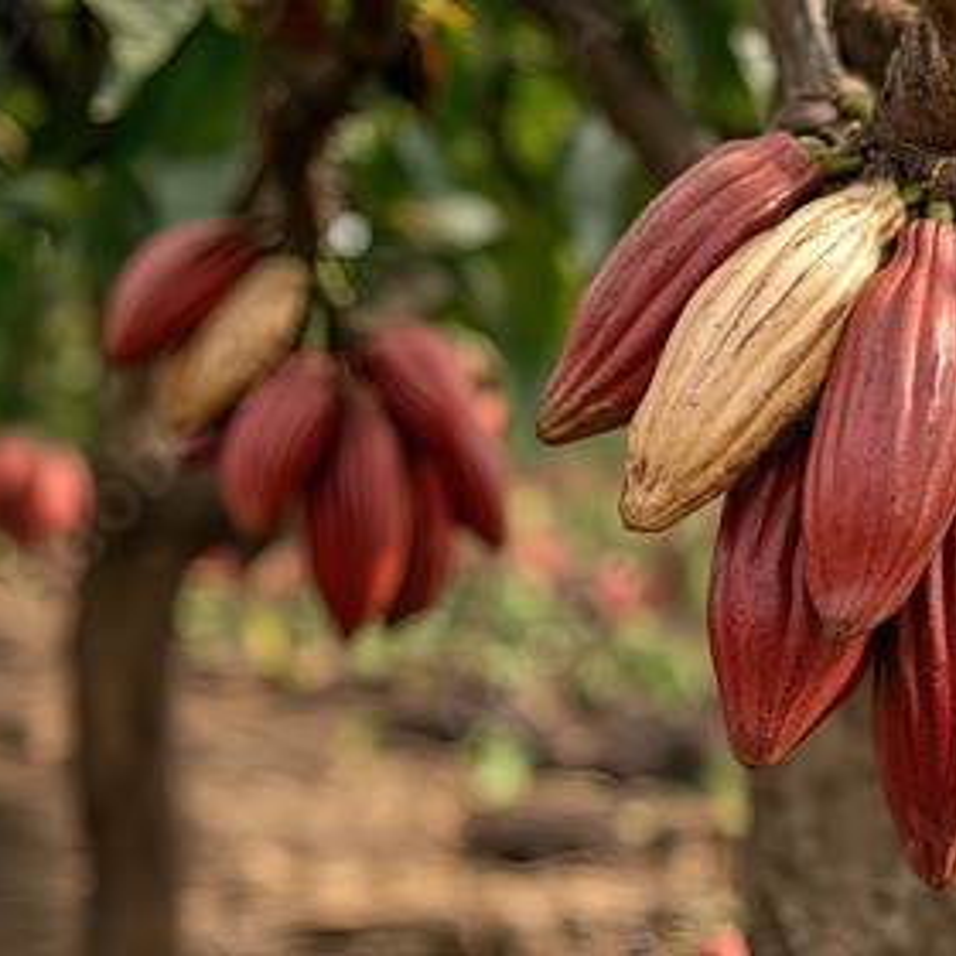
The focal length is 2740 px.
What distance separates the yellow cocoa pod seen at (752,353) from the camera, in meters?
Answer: I'd estimate 1.128 meters.
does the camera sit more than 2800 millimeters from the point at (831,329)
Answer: No
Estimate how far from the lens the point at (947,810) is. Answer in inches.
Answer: That's 45.3 inches.
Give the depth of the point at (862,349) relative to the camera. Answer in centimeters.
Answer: 112.4 centimeters or so.
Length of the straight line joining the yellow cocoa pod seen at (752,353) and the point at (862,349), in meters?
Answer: Roughly 0.045 meters in a straight line.
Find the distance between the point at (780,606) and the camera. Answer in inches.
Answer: Depth: 45.3 inches.
